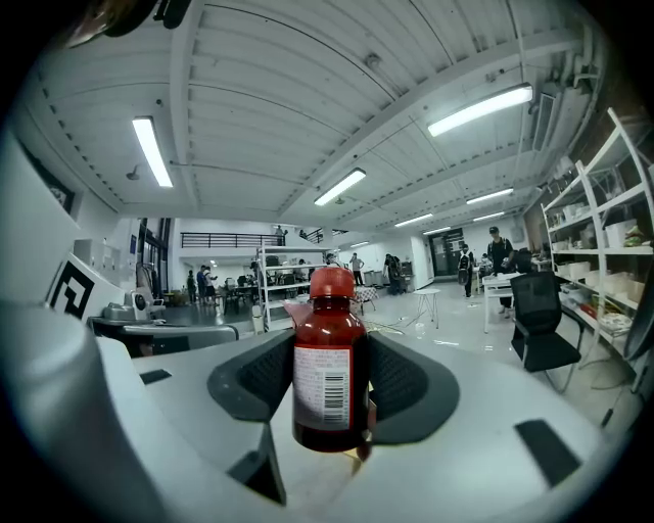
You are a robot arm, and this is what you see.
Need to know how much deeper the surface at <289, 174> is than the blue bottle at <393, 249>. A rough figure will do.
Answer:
Not found.
At which pixel can you see the small bottle, and how far away, in centimetres?
Answer:
<328, 358>, 8 centimetres
How far away from the viewer does the surface at <451, 156> sit? A rough figure will do.
Answer:
198 centimetres.
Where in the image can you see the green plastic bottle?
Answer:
Can't see any green plastic bottle.
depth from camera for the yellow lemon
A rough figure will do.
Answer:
Yellow lemon not visible.
Along the viewing direction, how far away is the surface at <369, 296>? A rough figure will do.
Answer:
401 centimetres.
